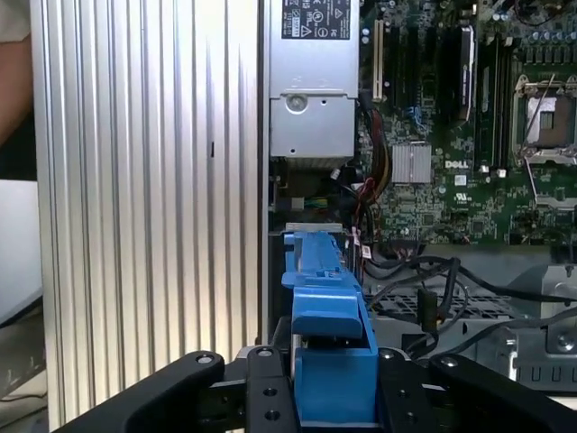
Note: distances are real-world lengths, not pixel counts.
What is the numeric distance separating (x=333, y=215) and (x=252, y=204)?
0.354 feet

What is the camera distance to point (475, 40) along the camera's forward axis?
33.7 cm

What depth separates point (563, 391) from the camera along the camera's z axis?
343 mm

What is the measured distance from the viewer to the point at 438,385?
110 mm

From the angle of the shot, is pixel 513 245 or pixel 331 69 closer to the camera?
pixel 331 69

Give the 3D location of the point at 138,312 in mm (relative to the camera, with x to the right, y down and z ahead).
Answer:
(-181, 110, 430)

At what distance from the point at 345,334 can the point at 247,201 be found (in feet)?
1.086

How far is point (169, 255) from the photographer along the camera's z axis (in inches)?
16.95

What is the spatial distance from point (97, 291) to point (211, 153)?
0.710 feet

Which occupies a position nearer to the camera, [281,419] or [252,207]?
[281,419]

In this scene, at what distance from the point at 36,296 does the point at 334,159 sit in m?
0.480

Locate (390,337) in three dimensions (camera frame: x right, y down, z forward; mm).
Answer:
(99, 113, 344)

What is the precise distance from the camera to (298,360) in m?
0.106

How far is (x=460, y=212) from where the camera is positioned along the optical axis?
1.365 feet

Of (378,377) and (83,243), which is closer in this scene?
(378,377)

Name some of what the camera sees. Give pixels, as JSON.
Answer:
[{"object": "cage", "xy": [451, 306]}]

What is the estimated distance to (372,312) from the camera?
359 millimetres

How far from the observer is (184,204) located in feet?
1.409
